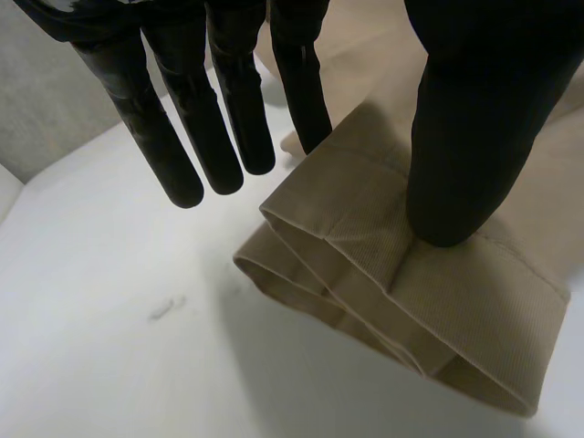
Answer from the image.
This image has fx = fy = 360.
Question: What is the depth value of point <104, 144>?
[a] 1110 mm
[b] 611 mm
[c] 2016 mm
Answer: b

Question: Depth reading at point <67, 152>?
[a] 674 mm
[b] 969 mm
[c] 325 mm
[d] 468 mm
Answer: a

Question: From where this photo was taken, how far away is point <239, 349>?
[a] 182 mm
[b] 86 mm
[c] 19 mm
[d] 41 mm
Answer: a

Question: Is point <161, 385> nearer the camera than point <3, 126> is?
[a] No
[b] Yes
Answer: b

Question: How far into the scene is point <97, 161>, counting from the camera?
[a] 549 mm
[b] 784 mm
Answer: a

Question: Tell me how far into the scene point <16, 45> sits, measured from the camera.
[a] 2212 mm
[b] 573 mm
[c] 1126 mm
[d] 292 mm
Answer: b

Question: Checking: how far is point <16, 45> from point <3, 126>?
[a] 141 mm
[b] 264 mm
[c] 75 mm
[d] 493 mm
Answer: a

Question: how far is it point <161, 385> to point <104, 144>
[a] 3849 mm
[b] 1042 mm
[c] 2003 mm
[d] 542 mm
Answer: d

